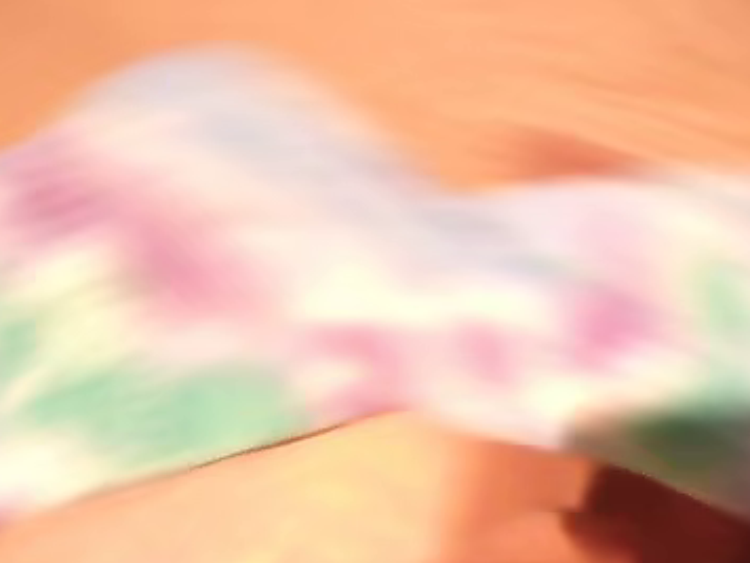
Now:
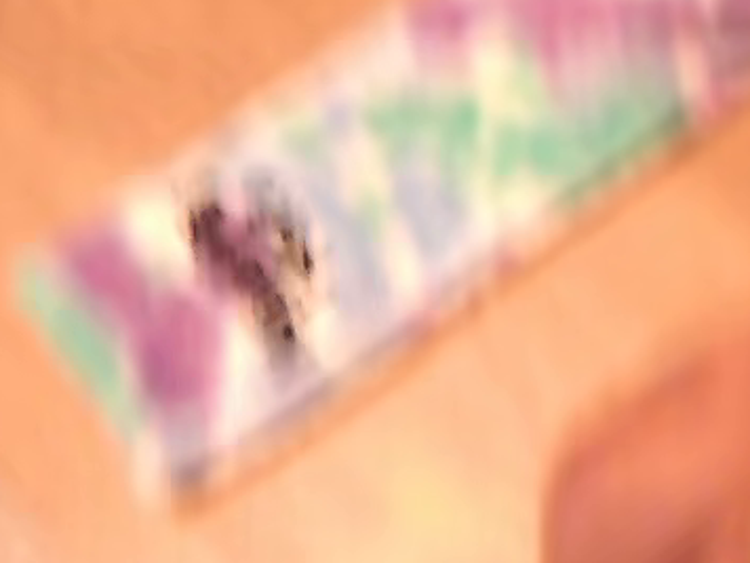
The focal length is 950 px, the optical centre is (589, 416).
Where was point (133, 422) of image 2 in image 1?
out of view
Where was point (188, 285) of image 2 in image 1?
out of view
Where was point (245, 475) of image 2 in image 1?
out of view
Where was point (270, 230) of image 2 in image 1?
out of view
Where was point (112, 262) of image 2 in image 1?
out of view
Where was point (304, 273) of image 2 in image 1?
out of view
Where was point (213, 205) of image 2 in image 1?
out of view
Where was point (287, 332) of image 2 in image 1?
out of view
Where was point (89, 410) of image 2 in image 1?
out of view
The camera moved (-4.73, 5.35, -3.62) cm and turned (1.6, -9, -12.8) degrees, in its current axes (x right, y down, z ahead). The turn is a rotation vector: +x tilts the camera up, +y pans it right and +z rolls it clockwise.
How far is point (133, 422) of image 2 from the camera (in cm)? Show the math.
Same point in image 1: out of view, so can't triangulate
Depth ≈ 23.5 cm
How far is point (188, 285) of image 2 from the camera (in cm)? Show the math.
Same point in image 1: out of view, so can't triangulate
Depth ≈ 23.7 cm
